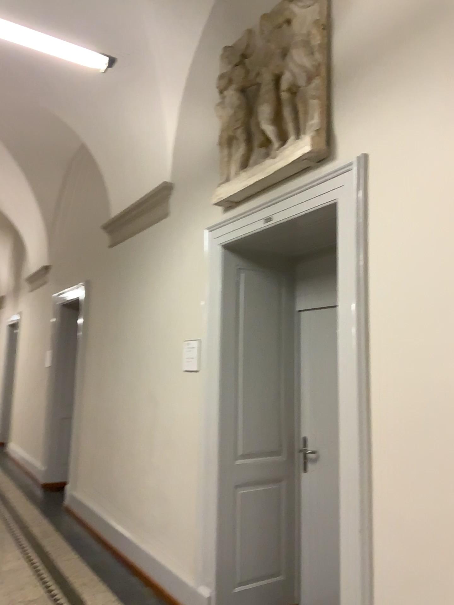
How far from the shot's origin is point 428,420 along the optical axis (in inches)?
74.8

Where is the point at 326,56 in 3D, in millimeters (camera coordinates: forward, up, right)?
(2537, 1205, 505)

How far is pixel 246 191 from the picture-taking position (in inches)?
119

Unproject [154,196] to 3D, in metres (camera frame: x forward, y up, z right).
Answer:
(4.05, 0.80, -0.58)

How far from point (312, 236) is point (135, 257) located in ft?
6.95

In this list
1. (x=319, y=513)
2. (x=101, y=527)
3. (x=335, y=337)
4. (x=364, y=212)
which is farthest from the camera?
(x=101, y=527)

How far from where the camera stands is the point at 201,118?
12.4 feet

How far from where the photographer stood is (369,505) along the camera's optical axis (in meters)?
2.05

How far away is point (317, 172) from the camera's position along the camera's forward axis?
2.49m

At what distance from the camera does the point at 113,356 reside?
4.67m

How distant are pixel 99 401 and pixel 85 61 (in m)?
3.00

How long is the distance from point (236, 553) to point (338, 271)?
6.40 ft

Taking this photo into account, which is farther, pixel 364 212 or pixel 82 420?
pixel 82 420

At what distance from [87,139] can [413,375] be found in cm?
410

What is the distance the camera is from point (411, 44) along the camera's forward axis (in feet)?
6.98

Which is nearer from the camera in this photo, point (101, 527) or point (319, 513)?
point (319, 513)

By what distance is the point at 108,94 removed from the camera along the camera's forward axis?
4.48 meters

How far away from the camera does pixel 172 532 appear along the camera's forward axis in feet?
11.3

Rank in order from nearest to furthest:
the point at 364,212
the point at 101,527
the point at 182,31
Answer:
the point at 364,212 → the point at 182,31 → the point at 101,527

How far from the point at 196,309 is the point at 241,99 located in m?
1.38

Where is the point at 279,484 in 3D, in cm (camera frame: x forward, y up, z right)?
(328, -123, 34)

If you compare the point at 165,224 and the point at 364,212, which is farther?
the point at 165,224

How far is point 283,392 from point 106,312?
6.70 feet
